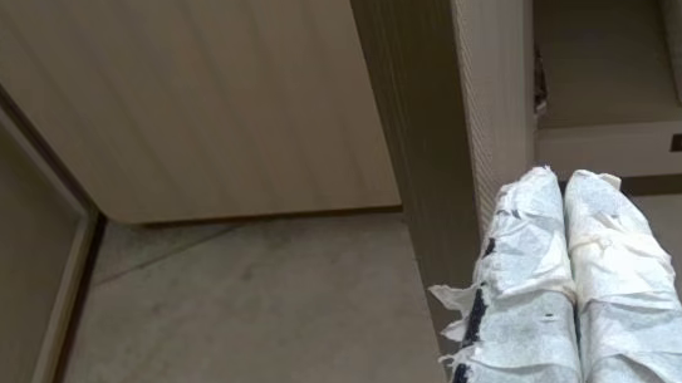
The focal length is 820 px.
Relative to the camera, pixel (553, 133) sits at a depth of 79 centimeters.
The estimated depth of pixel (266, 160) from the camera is 82 centimeters.
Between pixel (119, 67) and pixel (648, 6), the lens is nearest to pixel (119, 67).
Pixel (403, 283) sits 85 centimeters from the camera.
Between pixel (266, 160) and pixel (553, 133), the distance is 28 centimeters.
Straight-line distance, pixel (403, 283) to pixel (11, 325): 37 centimeters.
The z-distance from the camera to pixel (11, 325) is 81 centimeters.
